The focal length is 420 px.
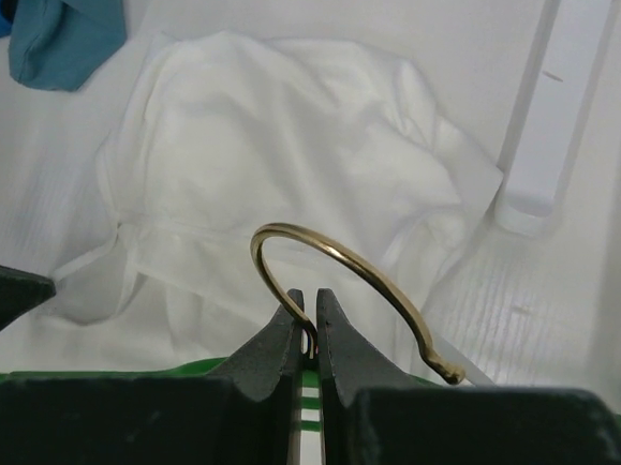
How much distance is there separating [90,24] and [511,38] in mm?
304

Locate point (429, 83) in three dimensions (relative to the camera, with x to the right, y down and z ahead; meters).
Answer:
(0.081, -0.102, 0.285)

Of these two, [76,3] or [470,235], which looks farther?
[76,3]

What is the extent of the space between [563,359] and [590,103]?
0.536ft

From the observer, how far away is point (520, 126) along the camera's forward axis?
0.259 meters

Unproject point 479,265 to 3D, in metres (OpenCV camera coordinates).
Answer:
(0.109, 0.021, 0.267)

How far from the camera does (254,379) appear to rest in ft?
0.241

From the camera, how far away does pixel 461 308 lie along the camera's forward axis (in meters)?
0.266

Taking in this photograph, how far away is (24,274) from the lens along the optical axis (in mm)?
284

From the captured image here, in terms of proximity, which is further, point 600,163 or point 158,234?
point 158,234

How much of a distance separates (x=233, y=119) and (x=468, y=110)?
0.522ft

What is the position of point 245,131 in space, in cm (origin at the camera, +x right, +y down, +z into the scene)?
(-4.6, -7.1, 29.6)

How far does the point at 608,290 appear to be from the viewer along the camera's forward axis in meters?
0.252

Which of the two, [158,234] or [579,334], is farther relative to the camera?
[158,234]

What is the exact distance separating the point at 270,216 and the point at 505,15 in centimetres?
20.9

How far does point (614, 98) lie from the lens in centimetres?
26.2

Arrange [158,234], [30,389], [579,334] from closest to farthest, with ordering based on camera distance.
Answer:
[30,389]
[579,334]
[158,234]

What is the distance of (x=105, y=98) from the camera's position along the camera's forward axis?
328 mm

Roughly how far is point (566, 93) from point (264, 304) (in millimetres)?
233

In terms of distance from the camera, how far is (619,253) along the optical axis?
253 millimetres

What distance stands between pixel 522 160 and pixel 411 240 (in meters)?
0.083

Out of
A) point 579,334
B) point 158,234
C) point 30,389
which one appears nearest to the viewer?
point 30,389

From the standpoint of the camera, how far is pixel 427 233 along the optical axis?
27.4 cm
